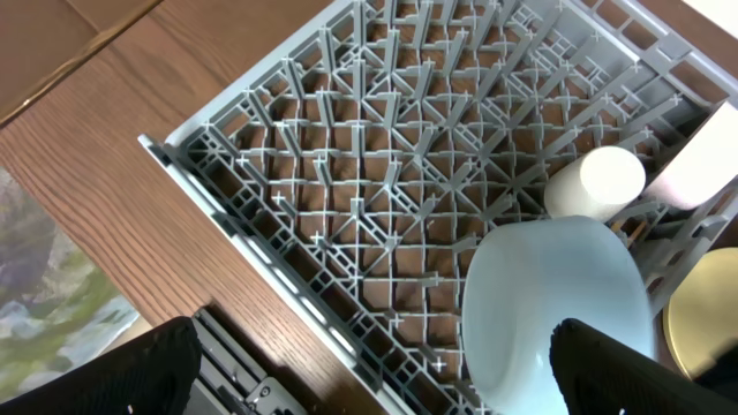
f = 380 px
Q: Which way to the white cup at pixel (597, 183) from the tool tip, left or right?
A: right
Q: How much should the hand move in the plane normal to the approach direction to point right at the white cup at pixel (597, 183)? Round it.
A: right by 8in, down by 2in
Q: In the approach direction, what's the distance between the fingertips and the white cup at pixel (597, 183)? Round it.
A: 10in
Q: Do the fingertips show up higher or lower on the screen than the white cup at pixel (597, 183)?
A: lower
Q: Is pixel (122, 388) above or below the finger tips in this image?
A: below
